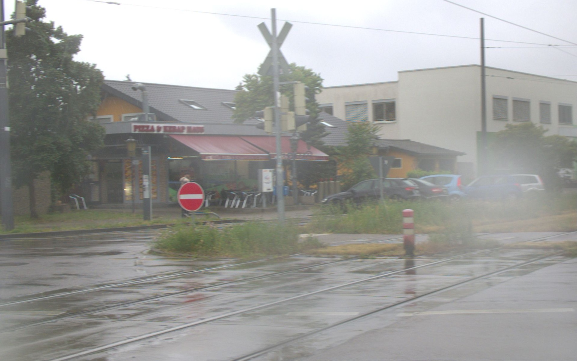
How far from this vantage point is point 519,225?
87.3ft

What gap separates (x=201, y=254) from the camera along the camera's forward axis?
2082 cm

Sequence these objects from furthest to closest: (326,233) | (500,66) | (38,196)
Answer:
(500,66) → (38,196) → (326,233)

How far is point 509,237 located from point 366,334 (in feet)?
44.3

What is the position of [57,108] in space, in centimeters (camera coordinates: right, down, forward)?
(-846, -250, 3804)

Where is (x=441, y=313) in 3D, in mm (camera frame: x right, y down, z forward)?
(1628, 1418, 10793)

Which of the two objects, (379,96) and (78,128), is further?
(379,96)

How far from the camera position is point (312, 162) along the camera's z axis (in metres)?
55.1

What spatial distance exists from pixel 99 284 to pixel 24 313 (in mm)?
3311

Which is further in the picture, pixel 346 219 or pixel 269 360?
pixel 346 219

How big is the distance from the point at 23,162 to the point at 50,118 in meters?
1.89

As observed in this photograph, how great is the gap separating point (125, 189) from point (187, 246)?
109ft

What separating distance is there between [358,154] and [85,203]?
51.1ft

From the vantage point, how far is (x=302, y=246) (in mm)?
20504

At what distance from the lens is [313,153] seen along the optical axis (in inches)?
2037

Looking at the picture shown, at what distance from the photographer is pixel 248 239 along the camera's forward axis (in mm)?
19575

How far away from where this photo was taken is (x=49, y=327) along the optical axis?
10684mm

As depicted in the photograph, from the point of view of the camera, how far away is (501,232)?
24.7 metres

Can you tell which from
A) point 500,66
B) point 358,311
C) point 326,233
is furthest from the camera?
point 500,66

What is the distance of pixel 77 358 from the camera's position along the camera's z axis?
8.69 meters

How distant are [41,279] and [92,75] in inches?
980

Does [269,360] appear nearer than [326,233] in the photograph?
Yes

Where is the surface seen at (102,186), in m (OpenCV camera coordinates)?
(-8.62, 0.43, 48.31)
